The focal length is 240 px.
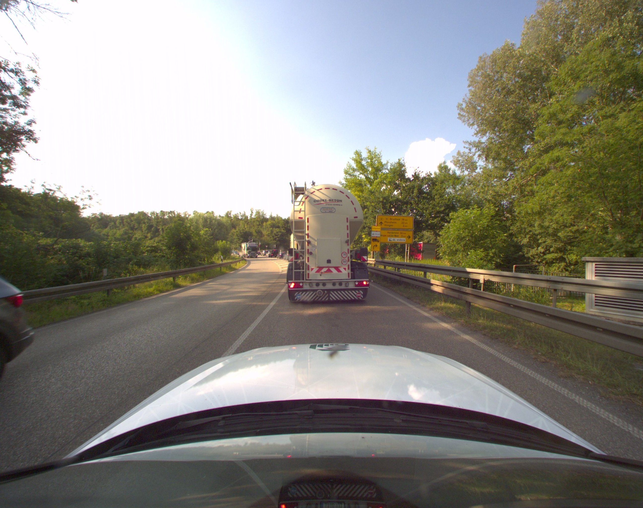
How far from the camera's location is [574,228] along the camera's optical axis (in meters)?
9.64

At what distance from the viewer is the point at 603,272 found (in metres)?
6.51

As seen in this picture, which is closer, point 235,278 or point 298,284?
point 298,284

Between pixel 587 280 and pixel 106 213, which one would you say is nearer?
pixel 587 280

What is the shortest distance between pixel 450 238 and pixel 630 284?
32.1 feet

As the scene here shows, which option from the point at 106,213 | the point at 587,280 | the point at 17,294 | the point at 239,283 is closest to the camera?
the point at 17,294

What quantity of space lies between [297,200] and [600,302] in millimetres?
8949

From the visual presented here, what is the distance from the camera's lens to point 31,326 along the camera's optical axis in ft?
9.87

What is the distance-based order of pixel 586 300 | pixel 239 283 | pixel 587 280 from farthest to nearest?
pixel 239 283, pixel 586 300, pixel 587 280

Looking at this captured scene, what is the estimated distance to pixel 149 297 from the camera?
9.11 meters

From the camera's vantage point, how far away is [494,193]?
26425 mm

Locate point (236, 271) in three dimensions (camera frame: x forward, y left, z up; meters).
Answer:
(21.03, 7.80, -1.67)

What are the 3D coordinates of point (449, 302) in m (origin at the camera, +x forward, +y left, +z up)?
(7.13, -3.66, -1.45)

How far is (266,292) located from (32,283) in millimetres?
6548

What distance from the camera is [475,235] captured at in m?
14.2

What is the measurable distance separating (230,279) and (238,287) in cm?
424

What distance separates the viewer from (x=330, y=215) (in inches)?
295

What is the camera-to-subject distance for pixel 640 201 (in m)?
7.29

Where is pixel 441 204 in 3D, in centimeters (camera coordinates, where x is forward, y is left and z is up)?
(2326, -1117, 458)

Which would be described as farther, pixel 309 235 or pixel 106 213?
pixel 106 213

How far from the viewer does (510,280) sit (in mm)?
6612

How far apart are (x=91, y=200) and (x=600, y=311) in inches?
992

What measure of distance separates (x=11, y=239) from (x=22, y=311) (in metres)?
13.7
